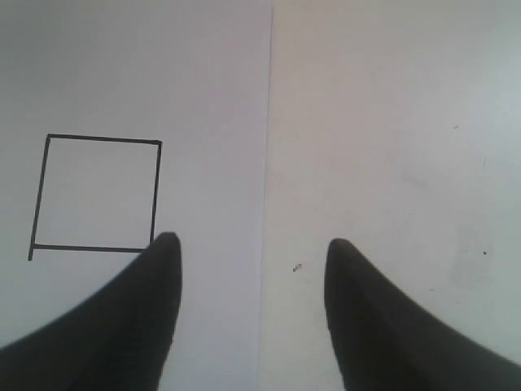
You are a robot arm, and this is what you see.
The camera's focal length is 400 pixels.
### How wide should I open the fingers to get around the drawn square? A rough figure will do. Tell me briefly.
Around 9 centimetres across.

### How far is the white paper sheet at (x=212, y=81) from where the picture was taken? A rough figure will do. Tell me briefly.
Maybe 33 centimetres.

